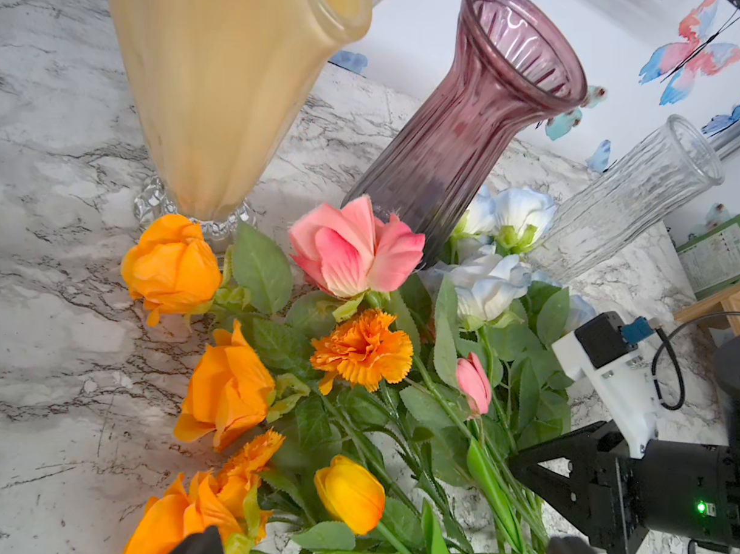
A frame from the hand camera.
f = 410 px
**Question:** From the camera's view, is the claim 'the orange marigold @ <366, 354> is not left of the purple vase @ <516, 81>' mistaken?
**Answer:** yes

**Question:** A laser rangefinder at the camera fires one pulse that strikes both the orange marigold and the yellow vase @ <232, 25>. Does the reflection off the orange marigold come back later?
**Answer:** yes

**Question:** Suppose a lens blur is added that grows stronger with distance from the camera. Which of the yellow vase @ <232, 25> or the orange rose @ <172, 276> would be less blurred?
**Answer:** the yellow vase

**Question:** Reading the picture upward from its lower edge, which comes last, the orange marigold or the yellow vase @ <232, 25>?
**Answer:** the yellow vase

**Question:** To make the purple vase @ <516, 81> bump the orange marigold by a sideways shove, should the shove go rightward or leftward, as the camera sees it?
**Answer:** leftward

